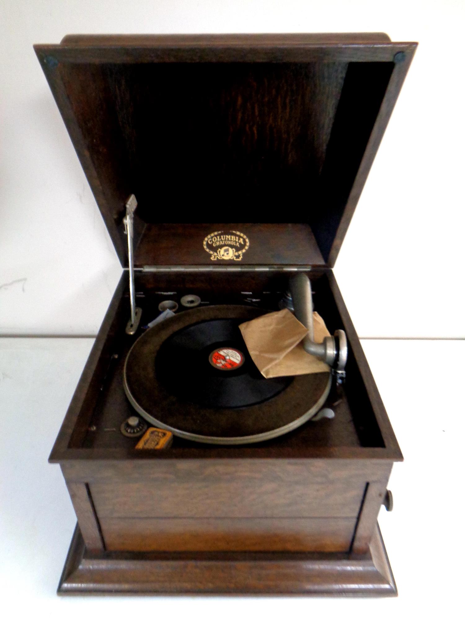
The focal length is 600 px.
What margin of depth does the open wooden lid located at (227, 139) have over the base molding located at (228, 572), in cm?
Approx. 13.3 cm

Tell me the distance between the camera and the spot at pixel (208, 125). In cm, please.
Approx. 86.5 cm

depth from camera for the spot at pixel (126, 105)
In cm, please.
Approx. 84.0 cm

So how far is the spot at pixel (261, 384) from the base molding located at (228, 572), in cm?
Approx. 23.8 cm

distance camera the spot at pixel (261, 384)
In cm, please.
Approx. 78.8 cm

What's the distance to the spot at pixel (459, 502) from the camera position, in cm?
Approx. 87.9 cm

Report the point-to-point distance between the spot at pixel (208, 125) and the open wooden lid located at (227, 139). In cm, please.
Approx. 3.4 cm

